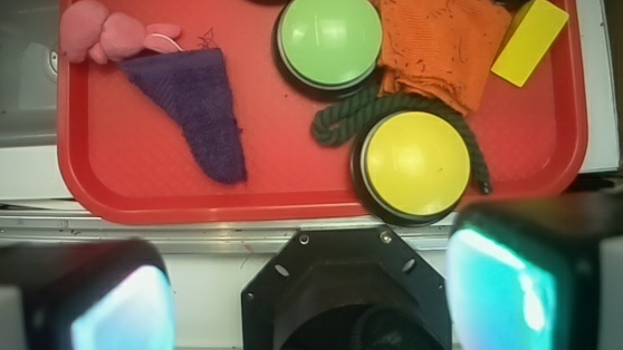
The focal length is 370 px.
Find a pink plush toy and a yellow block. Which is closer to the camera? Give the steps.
Pink plush toy: at (106, 31), depth ≈ 26.2 cm
Yellow block: at (532, 41), depth ≈ 29.2 cm
Compare the depths: 26.2 < 29.2
Closer to the camera: pink plush toy
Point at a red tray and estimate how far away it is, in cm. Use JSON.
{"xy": [109, 181], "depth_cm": 28.6}
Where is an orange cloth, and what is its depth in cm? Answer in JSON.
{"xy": [434, 47], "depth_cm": 27.2}
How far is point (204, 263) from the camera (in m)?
0.286
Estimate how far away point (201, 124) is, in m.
0.276
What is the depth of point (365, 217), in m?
0.283
